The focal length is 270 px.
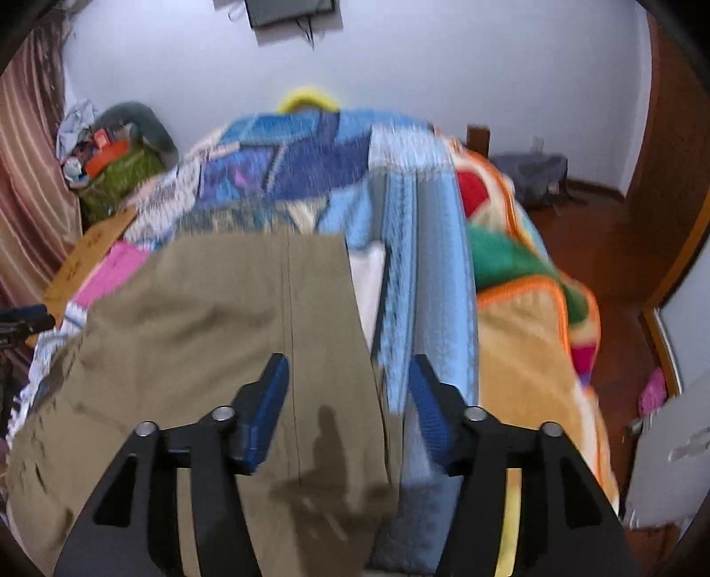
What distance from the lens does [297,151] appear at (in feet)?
1.62

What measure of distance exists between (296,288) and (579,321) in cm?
27.1

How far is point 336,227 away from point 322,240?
0.03 m

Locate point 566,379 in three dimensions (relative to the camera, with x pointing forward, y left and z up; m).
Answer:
(0.165, -0.182, -0.070)

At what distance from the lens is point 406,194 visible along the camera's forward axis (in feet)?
1.01

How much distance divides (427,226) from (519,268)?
10.6 centimetres

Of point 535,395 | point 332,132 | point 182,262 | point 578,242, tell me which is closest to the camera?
point 535,395

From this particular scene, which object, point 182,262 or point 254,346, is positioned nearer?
point 254,346

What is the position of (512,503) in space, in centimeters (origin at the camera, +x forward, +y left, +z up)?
(12.2, -11.4, -14.3)

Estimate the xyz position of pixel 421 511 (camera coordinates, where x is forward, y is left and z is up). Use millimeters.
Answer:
(129, -47, -137)

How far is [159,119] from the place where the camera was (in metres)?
1.08

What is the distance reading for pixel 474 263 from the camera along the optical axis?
23.8cm

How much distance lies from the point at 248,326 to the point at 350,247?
0.445 ft

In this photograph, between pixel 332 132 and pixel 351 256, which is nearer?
pixel 351 256

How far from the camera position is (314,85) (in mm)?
1028

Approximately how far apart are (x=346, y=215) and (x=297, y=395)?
21.6 centimetres

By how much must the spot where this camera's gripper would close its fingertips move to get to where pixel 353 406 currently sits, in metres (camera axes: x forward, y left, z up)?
(0.048, -0.003, -0.039)

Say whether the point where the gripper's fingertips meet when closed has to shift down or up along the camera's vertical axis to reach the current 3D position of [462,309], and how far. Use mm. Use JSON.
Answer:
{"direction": "up", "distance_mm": 25}

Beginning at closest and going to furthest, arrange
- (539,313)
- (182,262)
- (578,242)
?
1. (539,313)
2. (182,262)
3. (578,242)

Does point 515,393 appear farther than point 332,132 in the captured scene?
No

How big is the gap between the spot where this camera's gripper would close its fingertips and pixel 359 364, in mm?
69

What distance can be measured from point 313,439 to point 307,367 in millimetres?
53

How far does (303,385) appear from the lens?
0.18 meters

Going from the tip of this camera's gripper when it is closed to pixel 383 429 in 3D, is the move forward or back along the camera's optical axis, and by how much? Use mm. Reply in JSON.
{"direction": "forward", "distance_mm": 41}

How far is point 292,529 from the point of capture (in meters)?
0.12

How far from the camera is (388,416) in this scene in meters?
0.18

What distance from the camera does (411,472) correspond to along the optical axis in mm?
149
